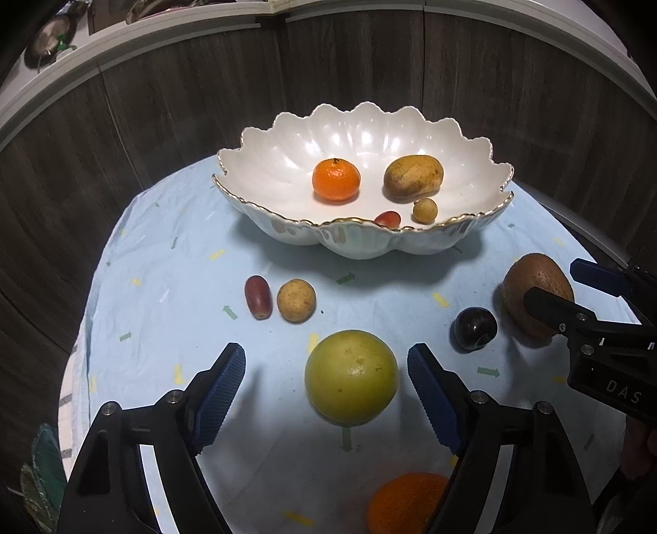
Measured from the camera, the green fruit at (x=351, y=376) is 0.102 m away.
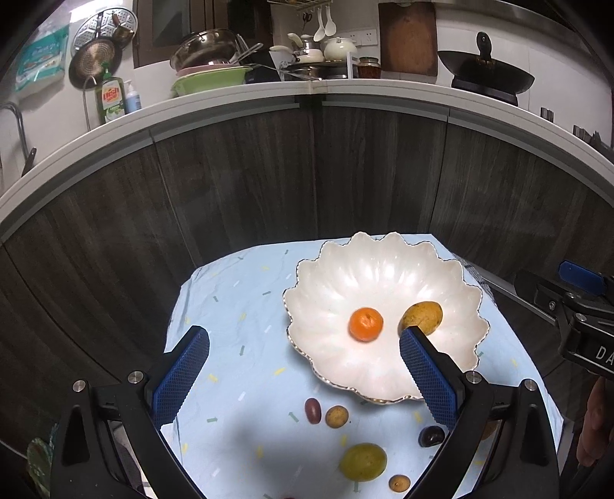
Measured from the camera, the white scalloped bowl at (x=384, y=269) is 0.387 m away.
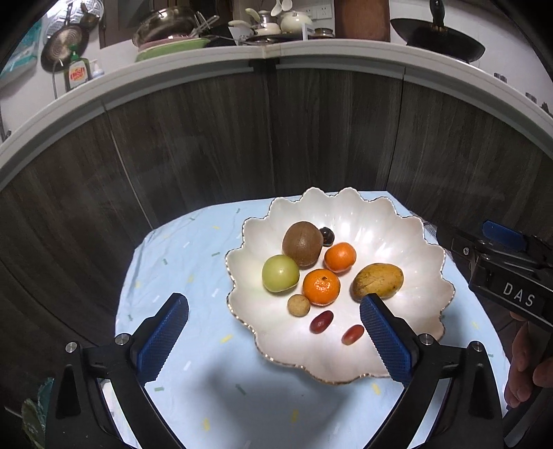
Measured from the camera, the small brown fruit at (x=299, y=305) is 0.236 m away.
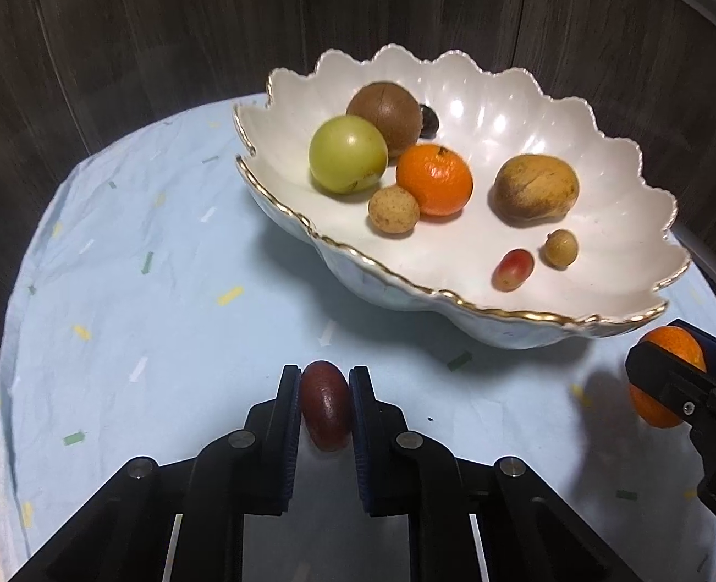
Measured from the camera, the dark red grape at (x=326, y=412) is 0.108 m away.
